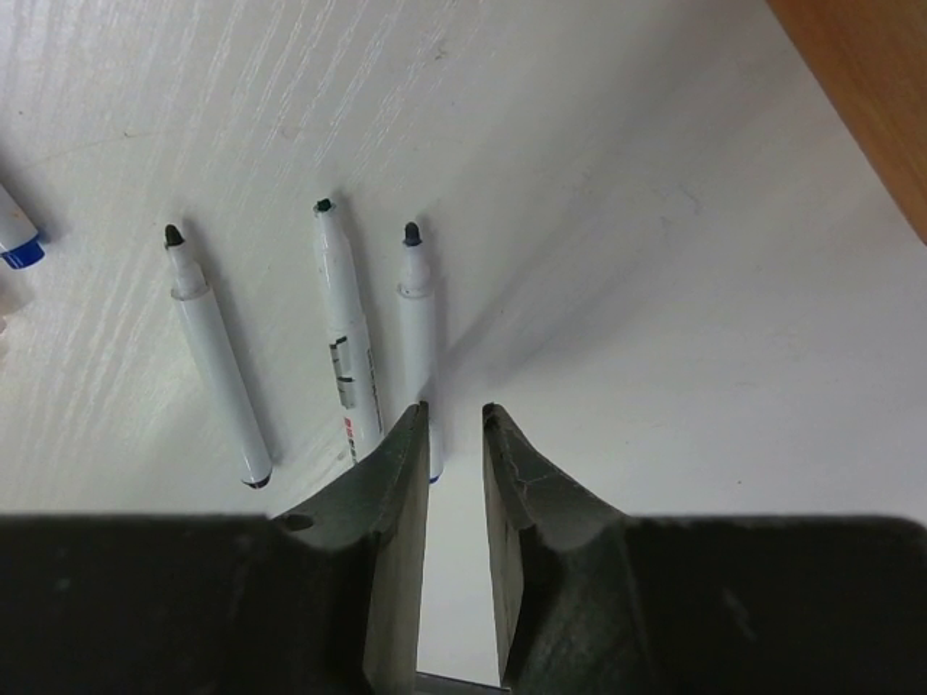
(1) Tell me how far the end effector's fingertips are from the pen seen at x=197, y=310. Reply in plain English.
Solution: Measured from the fingertips, the pen seen at x=197, y=310 is 2.7 in away.
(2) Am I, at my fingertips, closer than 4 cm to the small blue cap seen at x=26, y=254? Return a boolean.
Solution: False
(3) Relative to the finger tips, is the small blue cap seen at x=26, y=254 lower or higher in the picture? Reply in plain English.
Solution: The small blue cap seen at x=26, y=254 is higher in the picture.
